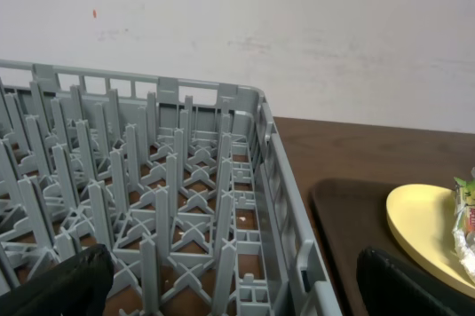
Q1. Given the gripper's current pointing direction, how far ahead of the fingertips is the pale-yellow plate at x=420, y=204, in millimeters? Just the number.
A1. 260

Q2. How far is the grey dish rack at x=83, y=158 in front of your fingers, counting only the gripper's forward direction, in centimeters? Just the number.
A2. 23.8

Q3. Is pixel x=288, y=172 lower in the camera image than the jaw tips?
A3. no

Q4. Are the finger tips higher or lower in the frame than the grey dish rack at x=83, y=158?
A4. lower

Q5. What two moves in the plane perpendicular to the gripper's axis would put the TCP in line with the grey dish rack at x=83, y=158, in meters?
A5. left: 0.178, then down: 0.077

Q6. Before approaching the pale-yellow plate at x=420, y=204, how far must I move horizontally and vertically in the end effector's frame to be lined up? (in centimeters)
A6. right: 26.1, then down: 15.8

